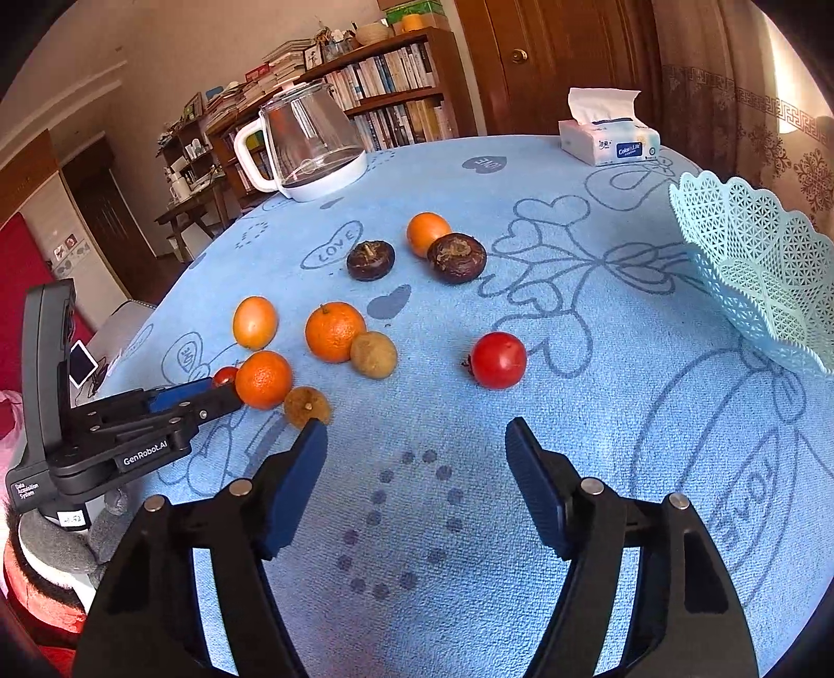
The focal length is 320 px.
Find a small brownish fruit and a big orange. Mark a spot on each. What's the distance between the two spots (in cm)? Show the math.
Small brownish fruit: at (371, 349), depth ≈ 17.7 cm
Big orange: at (334, 323), depth ≈ 18.8 cm
Offset across the image ≈ 2.9 cm
Depth offset = 18.8 − 17.7 = 1.1 cm
Total distance = √(offset across the image² + depth offset²) = √(2.9² + 1.1²) = 3.1 cm
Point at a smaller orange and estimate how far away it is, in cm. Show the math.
Pixel: (427, 227)
Edge pixels: (410, 246), (440, 216)
Apparent span = √((440 − 410)² + (246 − 216)²) = 42 px
True span ≈ 3.4 cm
Distance from the camera = focal length × true span / apparent span = 320 × 3.4 / 42 = 25.9 cm
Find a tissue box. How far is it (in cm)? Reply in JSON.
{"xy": [618, 142], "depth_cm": 28.7}
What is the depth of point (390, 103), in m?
1.08
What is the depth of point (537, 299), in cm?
19.5
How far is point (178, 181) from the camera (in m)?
1.68
